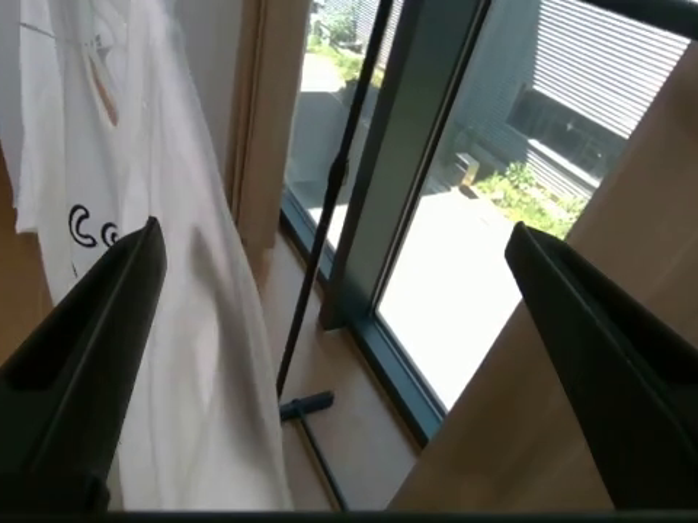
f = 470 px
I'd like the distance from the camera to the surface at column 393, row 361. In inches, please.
Somewhere near 61.1 in.
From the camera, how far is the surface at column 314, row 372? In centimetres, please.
Close to 148.2 cm.
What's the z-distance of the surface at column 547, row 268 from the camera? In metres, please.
It's roughly 0.137 m from the lens.
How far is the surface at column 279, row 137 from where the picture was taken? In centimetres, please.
It's roughly 154.5 cm from the lens.
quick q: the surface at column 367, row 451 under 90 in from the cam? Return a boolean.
True
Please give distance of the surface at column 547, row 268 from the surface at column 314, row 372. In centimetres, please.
Approximately 139.9 cm.
